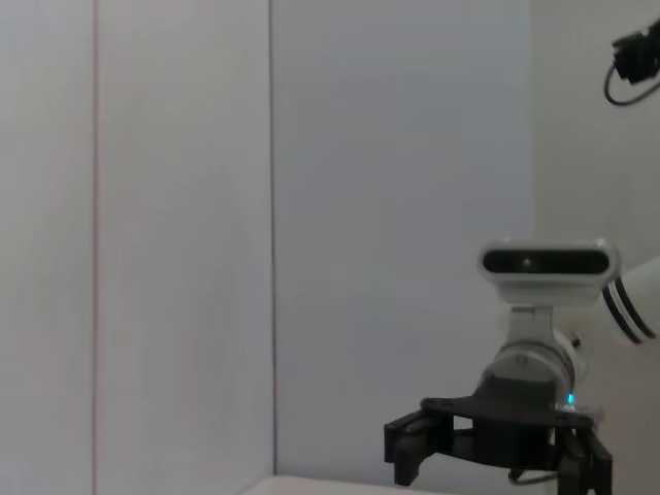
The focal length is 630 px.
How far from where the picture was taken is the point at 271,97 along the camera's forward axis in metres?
0.976

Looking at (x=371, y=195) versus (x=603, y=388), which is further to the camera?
(x=603, y=388)

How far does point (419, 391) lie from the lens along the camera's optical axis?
906mm

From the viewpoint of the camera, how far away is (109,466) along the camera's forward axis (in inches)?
24.76

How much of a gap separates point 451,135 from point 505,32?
6.30 inches

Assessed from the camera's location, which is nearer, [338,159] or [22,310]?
[22,310]

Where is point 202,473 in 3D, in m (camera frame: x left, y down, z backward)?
(0.150, 0.278, -0.786)

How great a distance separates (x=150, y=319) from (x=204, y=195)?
0.597 feet

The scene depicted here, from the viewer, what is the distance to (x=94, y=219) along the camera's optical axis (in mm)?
604

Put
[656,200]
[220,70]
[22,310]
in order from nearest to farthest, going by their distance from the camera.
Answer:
[22,310]
[220,70]
[656,200]

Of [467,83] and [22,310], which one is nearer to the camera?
[22,310]

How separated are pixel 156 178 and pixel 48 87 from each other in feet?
0.545

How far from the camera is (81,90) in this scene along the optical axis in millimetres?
593

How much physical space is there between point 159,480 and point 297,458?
298 millimetres

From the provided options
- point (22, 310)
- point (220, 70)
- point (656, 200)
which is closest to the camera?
point (22, 310)

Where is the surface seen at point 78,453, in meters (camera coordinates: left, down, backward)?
(0.227, 0.189, -0.589)

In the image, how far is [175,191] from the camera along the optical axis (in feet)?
2.397

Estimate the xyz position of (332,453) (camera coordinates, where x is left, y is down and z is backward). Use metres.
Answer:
(-0.014, 0.304, -0.943)

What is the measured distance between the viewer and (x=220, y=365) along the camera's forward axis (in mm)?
823

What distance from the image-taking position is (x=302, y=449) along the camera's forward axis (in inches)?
37.67

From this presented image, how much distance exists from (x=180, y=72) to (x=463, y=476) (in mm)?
659

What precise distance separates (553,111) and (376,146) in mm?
704

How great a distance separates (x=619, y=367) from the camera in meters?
1.390
